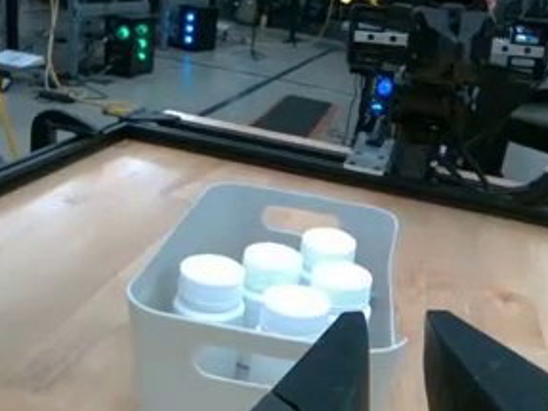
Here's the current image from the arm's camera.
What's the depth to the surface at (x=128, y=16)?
165.9 inches

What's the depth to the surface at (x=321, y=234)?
16.0 inches

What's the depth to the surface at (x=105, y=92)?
146.8 inches

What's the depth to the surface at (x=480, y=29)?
20.6 inches

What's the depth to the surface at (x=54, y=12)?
154.4 inches

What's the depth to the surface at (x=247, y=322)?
13.7 inches

